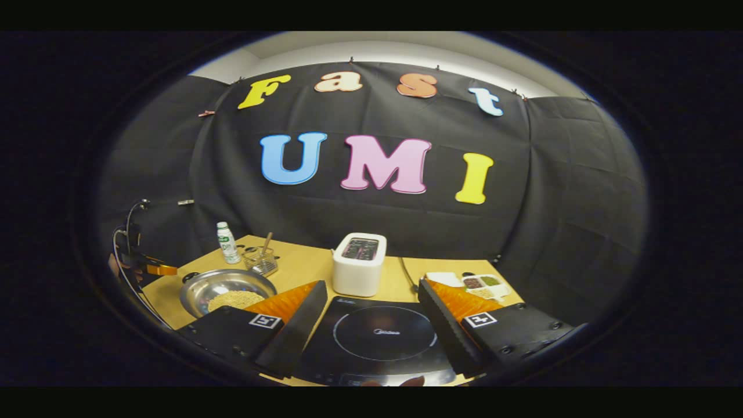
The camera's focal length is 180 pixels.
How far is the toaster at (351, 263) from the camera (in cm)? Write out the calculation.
Actual size ≈ 11.2 cm
Edge pixels: (334, 261), (382, 267)
Size in the image = sqrt((382 - 334)^2 + (267 - 261)^2) = 48 px
Depth = focal length * actual size / size in the image = 180 * 11.2 / 48 = 42.0 cm
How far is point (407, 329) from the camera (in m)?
0.284
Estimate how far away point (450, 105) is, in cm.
53.2
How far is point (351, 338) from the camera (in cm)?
25.3
